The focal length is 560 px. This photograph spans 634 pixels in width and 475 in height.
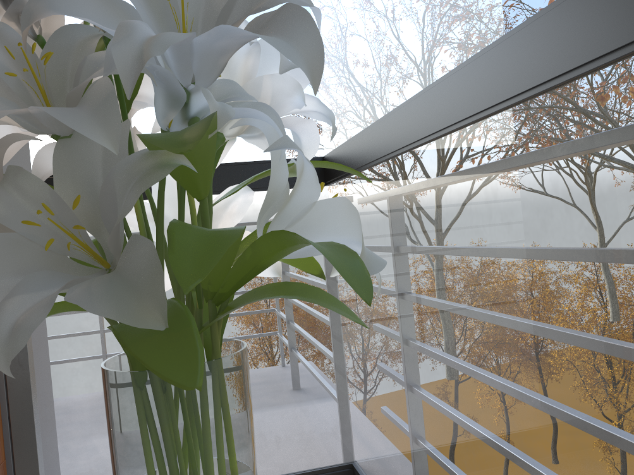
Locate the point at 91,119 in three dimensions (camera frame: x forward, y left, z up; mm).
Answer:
(393, 159, 83)

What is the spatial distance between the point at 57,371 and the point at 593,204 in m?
29.2

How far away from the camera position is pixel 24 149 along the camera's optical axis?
578 cm

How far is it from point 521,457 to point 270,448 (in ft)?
10.6

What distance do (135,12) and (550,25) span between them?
46 cm

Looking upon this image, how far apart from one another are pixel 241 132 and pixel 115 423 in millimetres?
314

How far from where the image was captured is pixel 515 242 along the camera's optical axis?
2604 mm

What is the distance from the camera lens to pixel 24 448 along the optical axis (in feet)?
4.29

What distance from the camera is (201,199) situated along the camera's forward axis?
1.68ft

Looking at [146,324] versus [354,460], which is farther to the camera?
[354,460]

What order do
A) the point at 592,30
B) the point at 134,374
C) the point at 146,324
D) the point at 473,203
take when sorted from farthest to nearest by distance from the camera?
the point at 473,203
the point at 592,30
the point at 134,374
the point at 146,324

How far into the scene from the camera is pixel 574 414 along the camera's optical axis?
411cm

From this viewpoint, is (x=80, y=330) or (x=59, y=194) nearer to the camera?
(x=59, y=194)

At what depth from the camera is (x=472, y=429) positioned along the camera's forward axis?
4.48 metres

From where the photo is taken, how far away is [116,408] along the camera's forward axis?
50cm

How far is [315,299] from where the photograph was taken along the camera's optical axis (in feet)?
1.70

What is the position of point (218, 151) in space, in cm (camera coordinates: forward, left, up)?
(64, 11, 10)

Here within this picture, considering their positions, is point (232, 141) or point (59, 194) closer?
point (59, 194)

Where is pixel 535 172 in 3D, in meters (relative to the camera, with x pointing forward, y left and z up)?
(2.60, -1.01, 0.30)

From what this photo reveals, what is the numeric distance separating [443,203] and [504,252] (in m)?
1.92

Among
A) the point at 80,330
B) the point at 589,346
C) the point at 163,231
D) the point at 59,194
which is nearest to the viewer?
the point at 59,194

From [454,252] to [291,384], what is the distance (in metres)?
3.25

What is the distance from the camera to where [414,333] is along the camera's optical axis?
16.6ft
